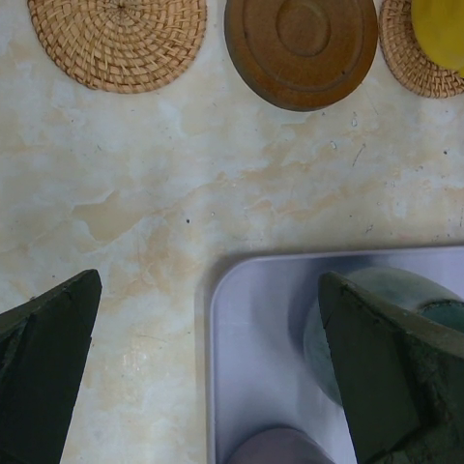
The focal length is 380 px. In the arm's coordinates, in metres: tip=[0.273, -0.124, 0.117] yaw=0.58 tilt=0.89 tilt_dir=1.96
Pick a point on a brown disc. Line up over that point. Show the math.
Brown disc: pixel (304, 52)
Going straight down, the gripper lands at: (176, 261)
Gap right in the picture: about 0.086 m
Gap up in the picture: about 0.140 m
Picture right, in the arm's axes = (cos(yaw), sin(yaw)) = (cos(0.58), sin(0.58)) = (0.836, 0.548)
Picture up, in the arm's axes = (-sin(yaw), cos(yaw)) = (-0.548, 0.836)
Move = gap right * picture right + gap up * picture up = 0.086 * (0.836, 0.548) + 0.140 * (-0.548, 0.836) = (-0.005, 0.164) m
New position = tip + move = (0.273, -0.124) + (-0.005, 0.164) = (0.268, 0.040) m
Distance to move = sqrt((-0.005)^2 + 0.164^2) = 0.164 m
Lined up to begin with (within 0.02 m)? 0.164 >= 0.02, so no
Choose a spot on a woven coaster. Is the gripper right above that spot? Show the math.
Woven coaster: pixel (117, 45)
Going straight down, the gripper lands at: (176, 261)
Gap right in the picture: about -0.037 m
Gap up in the picture: about 0.133 m
Picture right, in the arm's axes = (cos(yaw), sin(yaw)) = (cos(0.58), sin(0.58)) = (0.836, 0.548)
Picture up, in the arm's axes = (-sin(yaw), cos(yaw)) = (-0.548, 0.836)
Move = gap right * picture right + gap up * picture up = -0.037 * (0.836, 0.548) + 0.133 * (-0.548, 0.836) = (-0.104, 0.091) m
New position = tip + move = (0.273, -0.124) + (-0.104, 0.091) = (0.169, -0.033) m
Distance to move = sqrt((-0.104)^2 + 0.091^2) = 0.138 m
Lined up (within 0.02 m)? 0.138 >= 0.02, so no
